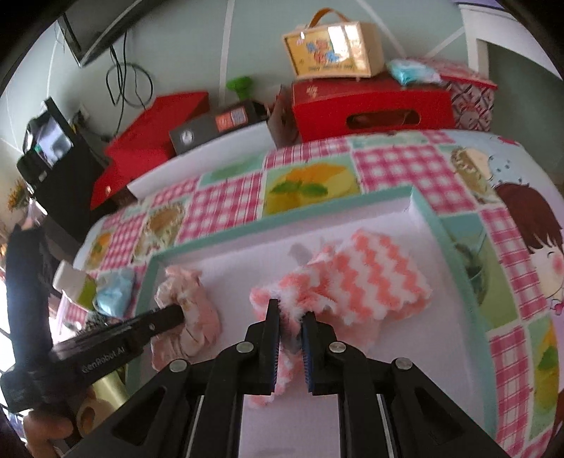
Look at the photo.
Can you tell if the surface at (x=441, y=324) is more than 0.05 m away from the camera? Yep
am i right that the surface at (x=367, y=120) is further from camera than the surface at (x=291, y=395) Yep
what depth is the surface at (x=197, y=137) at 0.352 m
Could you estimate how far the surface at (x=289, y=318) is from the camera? 0.103 m
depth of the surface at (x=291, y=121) 0.461 m
